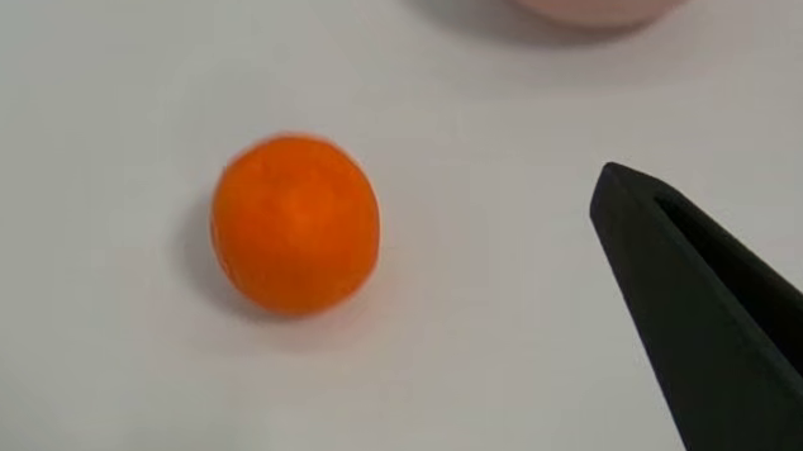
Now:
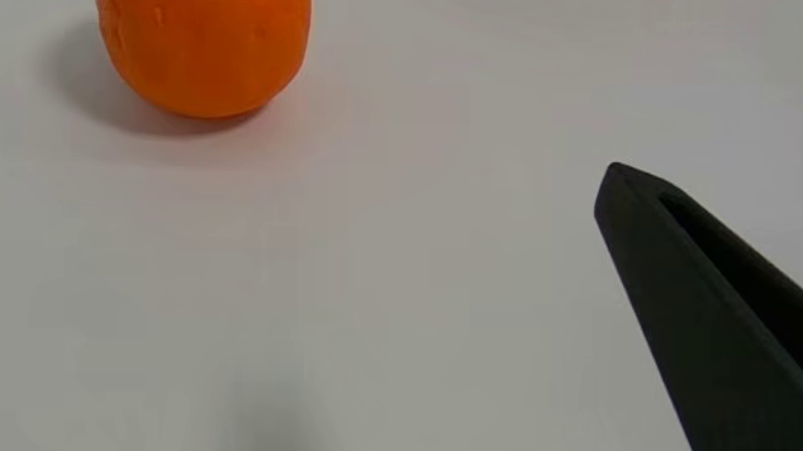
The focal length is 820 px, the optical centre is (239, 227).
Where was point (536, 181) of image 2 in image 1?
[574, 328]
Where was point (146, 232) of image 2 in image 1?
[275, 417]
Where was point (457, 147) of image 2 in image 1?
[509, 297]
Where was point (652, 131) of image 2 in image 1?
hidden
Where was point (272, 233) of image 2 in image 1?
[368, 407]
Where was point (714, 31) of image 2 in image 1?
[746, 115]
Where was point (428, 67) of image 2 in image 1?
[483, 206]
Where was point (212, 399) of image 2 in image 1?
out of view
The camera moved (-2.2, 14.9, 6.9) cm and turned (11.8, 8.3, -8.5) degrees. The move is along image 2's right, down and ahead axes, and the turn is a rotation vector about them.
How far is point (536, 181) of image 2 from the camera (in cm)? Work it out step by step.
Same point in image 1: (574, 328)
Lens distortion: small
With the camera's turn undone = (574, 328) rotated by (-11.8, -8.3, 8.5) degrees = (425, 538)
Disparity in y = 538 - 181 = 357 px
Pixels from centre = 538 - 227 = 311 px
Depth = (focal length * move down - pixels from centre * move ahead) / disparity = (820 * 14.9 - 311 * 6.9) / 357 = (12218 - 2145.9) / 357 = 10072.1 / 357 = 28.2 cm
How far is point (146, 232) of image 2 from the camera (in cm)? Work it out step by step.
Same point in image 1: (275, 417)
Lens distortion: small
With the camera's turn undone = (275, 417) rotated by (-11.8, -8.3, 8.5) degrees = (110, 603)
Disparity in y = 603 - 232 = 371 px
Pixels from centre = 603 - 227 = 376 px
Depth = (focal length * move down - pixels from centre * move ahead) / disparity = (820 * 14.9 - 376 * 6.9) / 371 = (12218 - 2594.4) / 371 = 9623.6 / 371 = 25.9 cm
